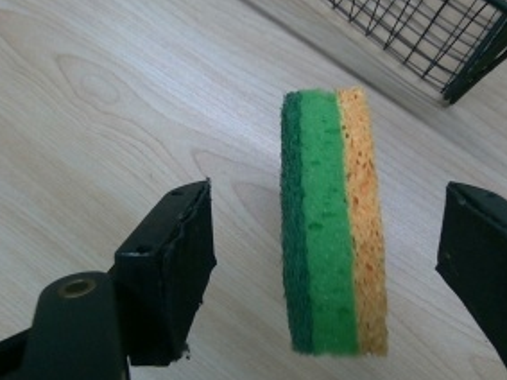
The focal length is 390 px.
the sponge how wide
[m]
0.027 metres
What's the camera depth reading for the sponge, in m?
0.105 metres
The sponge, length end to end, in m?
0.078 metres
